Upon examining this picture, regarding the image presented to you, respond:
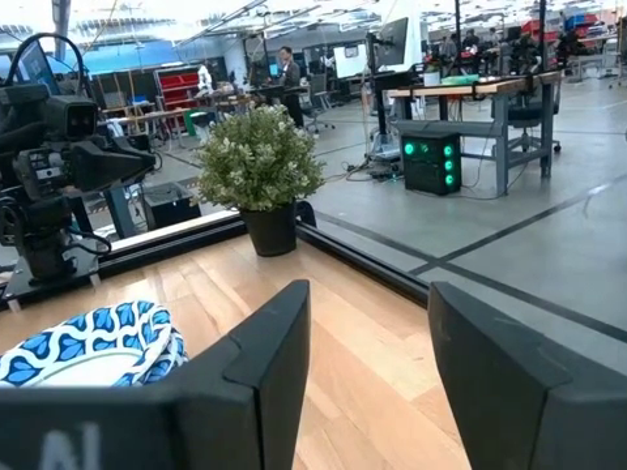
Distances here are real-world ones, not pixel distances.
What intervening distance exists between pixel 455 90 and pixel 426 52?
3.458 feet

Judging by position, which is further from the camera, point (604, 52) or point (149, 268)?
point (604, 52)

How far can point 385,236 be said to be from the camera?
9.763 feet

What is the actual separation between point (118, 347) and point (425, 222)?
2.915 m

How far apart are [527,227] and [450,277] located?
2.841 feet

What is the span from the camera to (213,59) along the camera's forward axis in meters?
4.867

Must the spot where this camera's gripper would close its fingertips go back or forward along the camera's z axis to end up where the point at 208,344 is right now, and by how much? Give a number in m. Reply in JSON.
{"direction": "forward", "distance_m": 0.351}

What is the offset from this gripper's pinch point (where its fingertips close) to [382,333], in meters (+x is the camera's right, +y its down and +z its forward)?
(0.055, 0.082, 0.317)

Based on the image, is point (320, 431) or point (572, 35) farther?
point (572, 35)

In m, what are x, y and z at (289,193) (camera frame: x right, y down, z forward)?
(-0.032, -0.056, 0.578)

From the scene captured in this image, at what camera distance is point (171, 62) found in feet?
15.424

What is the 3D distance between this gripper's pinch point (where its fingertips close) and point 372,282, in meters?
0.429

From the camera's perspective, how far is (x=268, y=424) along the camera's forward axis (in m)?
0.064

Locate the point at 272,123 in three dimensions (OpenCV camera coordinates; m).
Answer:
(-0.058, -0.158, 0.598)

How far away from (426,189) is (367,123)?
1.677 m

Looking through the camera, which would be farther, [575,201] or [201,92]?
[201,92]

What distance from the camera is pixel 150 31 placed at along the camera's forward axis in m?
4.565

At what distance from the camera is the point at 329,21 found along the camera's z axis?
511.3cm

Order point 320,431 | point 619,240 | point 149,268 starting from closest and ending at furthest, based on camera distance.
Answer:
point 320,431 → point 149,268 → point 619,240

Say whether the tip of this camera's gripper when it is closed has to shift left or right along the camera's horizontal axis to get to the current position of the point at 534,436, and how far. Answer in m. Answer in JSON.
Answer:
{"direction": "right", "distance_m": 0.018}

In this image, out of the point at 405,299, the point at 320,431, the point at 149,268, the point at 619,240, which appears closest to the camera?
the point at 320,431

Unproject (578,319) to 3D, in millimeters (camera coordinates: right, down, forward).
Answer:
(1154, 367, 1772)

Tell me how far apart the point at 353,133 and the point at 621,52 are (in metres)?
3.183

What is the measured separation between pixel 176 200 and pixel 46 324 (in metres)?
1.730

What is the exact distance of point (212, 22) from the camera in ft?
15.664

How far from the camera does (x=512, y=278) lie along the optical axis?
2.168m

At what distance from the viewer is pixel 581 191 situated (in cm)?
320.2
